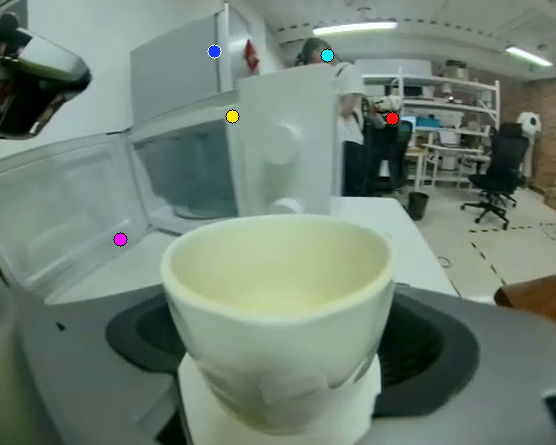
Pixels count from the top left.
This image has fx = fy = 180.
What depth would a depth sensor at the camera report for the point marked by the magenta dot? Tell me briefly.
0.339 metres, roughly.
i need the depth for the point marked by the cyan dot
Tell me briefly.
About 0.921 metres from the camera.
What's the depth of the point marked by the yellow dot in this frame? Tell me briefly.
Approximately 0.209 metres.
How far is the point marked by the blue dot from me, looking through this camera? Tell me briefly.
Looks like 0.489 metres.
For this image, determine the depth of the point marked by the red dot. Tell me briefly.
About 1.183 metres.
